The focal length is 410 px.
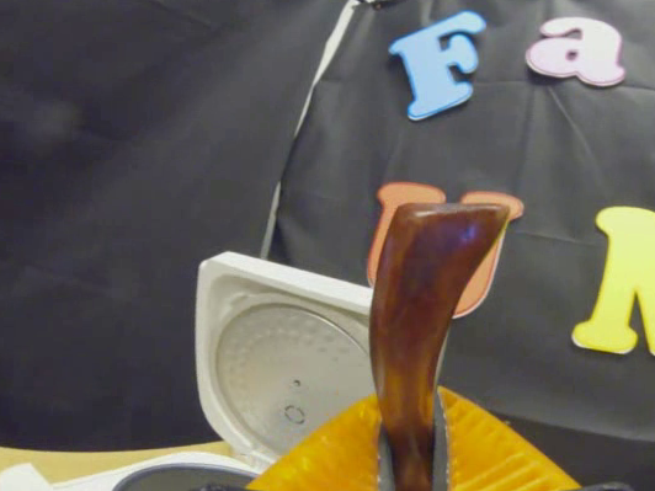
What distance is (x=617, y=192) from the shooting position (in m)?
0.56

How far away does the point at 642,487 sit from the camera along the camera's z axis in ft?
1.22

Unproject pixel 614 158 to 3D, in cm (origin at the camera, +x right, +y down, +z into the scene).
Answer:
(52.1, -18.6, 57.1)

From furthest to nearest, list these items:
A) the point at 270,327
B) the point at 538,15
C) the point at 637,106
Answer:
the point at 538,15, the point at 637,106, the point at 270,327

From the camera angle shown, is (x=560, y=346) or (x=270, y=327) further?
(x=560, y=346)

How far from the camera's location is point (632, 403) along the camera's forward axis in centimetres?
44.6

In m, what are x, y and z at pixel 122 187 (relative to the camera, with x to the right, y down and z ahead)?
(-0.442, -0.132, 0.752)

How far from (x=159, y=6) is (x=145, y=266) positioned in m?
0.68

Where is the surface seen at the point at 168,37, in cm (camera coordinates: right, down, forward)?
(-39.9, -52.8, 74.3)

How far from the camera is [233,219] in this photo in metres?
0.90

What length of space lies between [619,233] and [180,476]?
74.1 centimetres

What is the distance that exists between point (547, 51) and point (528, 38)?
66 millimetres

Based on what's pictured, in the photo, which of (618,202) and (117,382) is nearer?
(618,202)

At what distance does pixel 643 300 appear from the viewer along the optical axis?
48.9 centimetres

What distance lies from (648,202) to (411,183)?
47.5 cm

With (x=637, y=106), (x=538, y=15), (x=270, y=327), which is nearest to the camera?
(x=270, y=327)

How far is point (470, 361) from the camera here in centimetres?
63.0

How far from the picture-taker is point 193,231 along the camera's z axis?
0.85m

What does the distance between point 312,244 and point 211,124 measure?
39.0cm

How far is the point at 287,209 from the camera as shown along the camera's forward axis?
3.051 feet

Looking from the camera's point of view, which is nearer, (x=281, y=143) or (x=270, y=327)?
(x=270, y=327)

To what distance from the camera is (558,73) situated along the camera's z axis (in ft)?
2.16

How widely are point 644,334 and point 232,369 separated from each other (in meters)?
0.61
